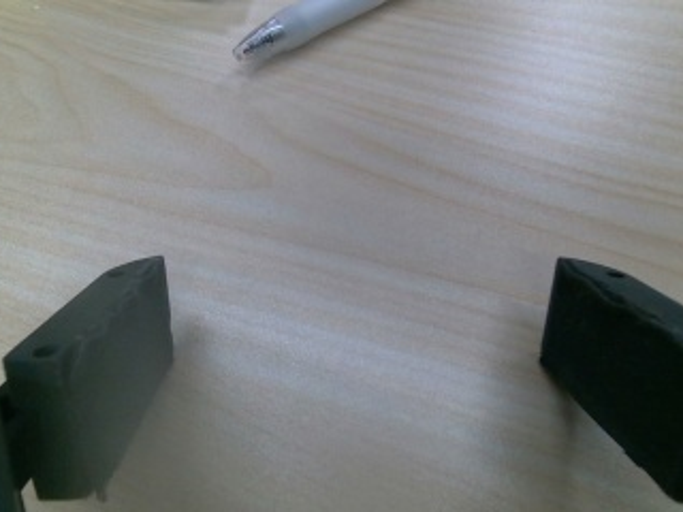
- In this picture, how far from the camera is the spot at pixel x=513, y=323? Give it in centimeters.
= 10.9
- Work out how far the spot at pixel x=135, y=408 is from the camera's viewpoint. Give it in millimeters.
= 73
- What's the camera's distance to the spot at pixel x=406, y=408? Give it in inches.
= 3.9
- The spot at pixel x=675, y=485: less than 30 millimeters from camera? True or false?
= false
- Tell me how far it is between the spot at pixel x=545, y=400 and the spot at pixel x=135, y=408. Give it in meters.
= 0.082
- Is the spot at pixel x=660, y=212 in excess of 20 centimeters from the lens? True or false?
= false
